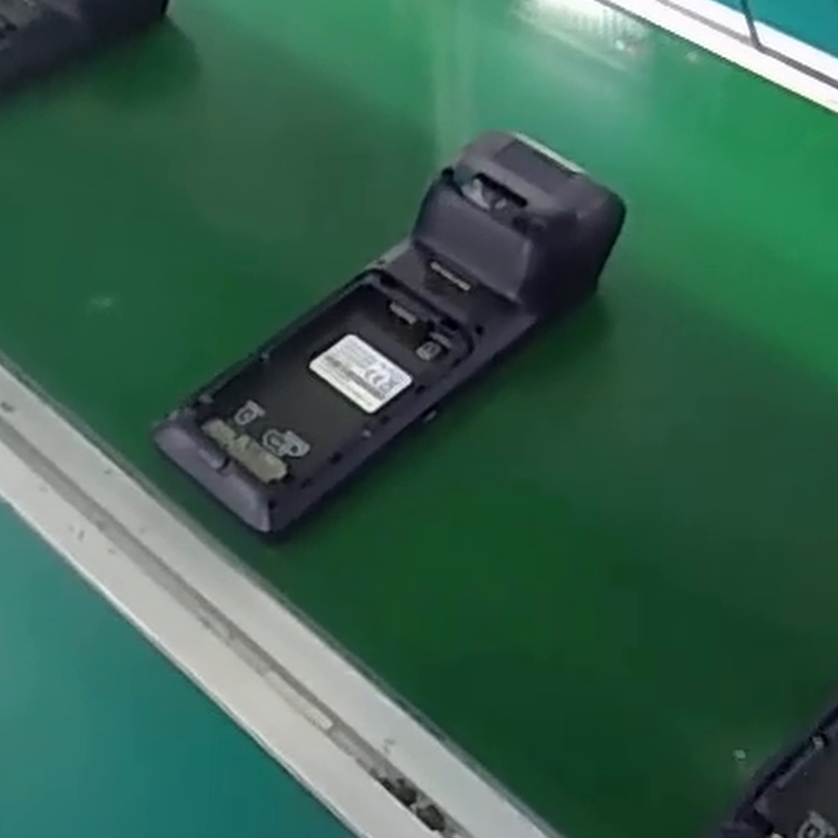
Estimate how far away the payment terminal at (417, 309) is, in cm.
50.2
